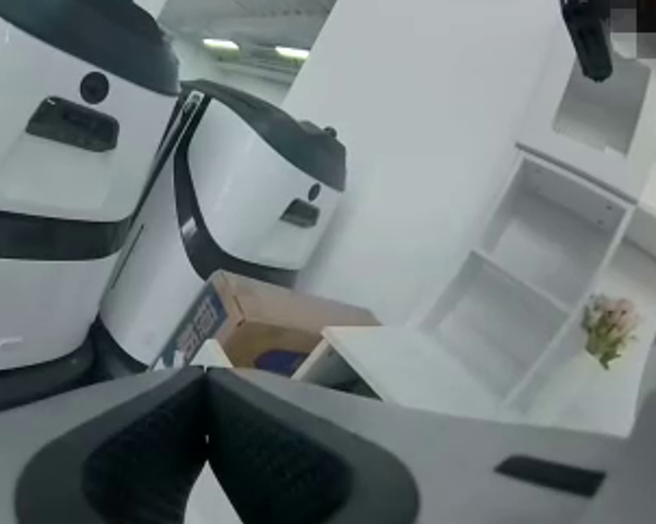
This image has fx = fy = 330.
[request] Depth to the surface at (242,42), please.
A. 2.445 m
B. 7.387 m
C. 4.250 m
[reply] C. 4.250 m
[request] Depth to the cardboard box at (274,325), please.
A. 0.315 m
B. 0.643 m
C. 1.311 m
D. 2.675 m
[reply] B. 0.643 m
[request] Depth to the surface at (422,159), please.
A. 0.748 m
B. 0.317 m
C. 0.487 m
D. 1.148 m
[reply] D. 1.148 m
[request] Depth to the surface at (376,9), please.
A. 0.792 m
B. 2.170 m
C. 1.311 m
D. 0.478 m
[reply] C. 1.311 m
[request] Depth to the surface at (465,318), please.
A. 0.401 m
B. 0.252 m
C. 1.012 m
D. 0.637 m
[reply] C. 1.012 m
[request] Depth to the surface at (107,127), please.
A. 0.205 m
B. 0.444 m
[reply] B. 0.444 m
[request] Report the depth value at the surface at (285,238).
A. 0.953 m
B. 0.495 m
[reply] A. 0.953 m
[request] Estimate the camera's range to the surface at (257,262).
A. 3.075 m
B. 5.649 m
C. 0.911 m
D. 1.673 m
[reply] C. 0.911 m
